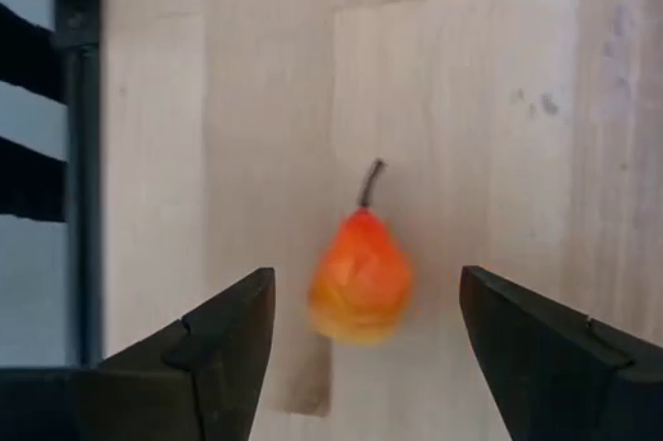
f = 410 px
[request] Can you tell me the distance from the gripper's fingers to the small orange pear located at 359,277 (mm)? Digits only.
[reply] 2
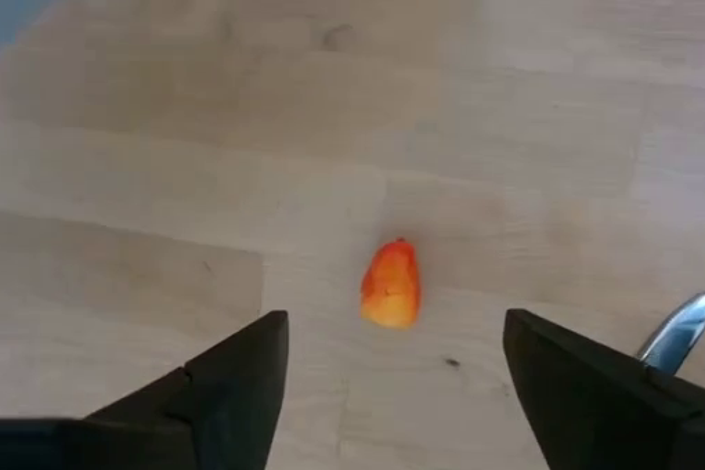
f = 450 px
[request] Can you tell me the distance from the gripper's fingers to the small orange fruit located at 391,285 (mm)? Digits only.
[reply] 68
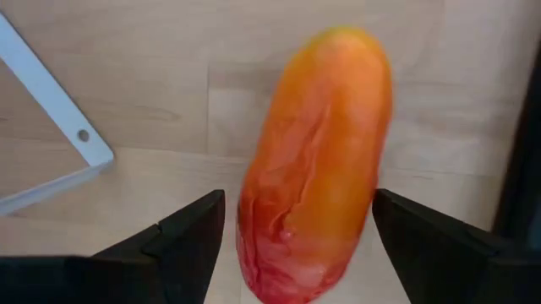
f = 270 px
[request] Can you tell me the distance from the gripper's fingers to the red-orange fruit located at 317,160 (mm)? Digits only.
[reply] 23
